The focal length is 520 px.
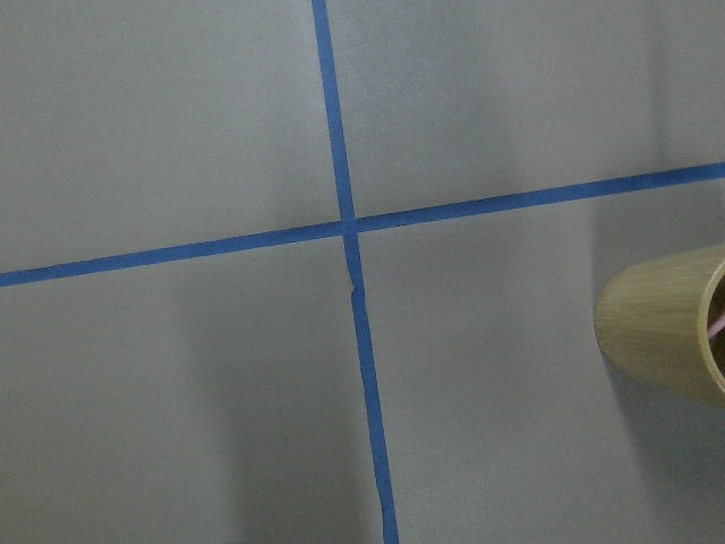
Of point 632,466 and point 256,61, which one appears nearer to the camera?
point 632,466

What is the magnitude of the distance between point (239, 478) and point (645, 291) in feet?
0.93

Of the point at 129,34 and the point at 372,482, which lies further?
the point at 129,34

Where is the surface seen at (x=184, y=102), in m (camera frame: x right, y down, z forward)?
(-0.130, -0.121, 0.378)

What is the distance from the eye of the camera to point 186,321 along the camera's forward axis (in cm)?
37.2

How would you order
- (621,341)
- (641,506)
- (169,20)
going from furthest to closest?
(169,20)
(641,506)
(621,341)

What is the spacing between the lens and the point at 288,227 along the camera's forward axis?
14.48 inches

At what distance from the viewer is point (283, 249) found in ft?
1.21

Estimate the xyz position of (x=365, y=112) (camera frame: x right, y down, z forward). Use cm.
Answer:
(0.1, -11.0, 36.6)

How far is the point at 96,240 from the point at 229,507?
212 mm

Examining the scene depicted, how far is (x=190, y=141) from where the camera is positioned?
1.235ft

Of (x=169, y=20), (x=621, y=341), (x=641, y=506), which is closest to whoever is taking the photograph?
(x=621, y=341)

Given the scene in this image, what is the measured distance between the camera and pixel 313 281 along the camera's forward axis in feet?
1.20

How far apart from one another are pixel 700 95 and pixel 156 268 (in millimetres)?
390

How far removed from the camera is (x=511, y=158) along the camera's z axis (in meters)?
0.36

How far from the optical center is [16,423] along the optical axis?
14.95 inches

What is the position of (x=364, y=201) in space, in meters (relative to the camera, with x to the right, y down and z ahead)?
(0.000, -0.048, 0.364)

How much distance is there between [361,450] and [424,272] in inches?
5.06

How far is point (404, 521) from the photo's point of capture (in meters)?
0.35

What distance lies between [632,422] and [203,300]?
0.30 meters

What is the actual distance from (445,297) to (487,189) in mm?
79

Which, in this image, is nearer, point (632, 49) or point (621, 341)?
point (621, 341)

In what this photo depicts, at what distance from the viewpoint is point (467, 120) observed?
1.180ft
